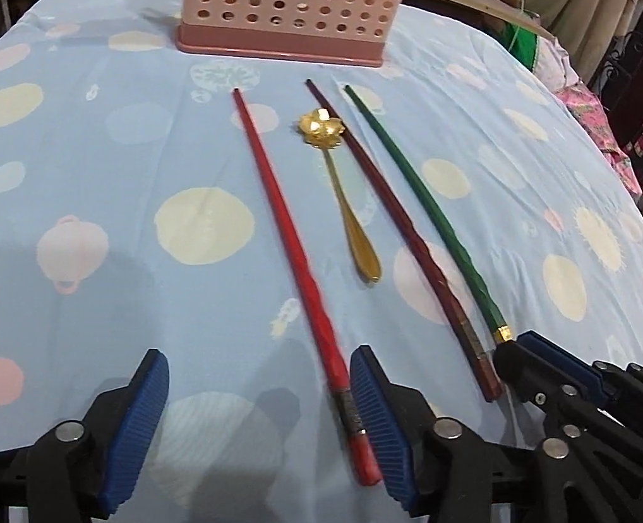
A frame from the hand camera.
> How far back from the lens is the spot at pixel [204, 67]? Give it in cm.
about 24.8 cm
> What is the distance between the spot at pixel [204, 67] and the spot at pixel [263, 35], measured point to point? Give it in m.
about 0.058 m
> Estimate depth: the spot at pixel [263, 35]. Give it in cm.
about 26.8 cm
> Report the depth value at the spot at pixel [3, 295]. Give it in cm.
about 12.4 cm
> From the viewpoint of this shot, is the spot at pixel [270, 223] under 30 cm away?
yes
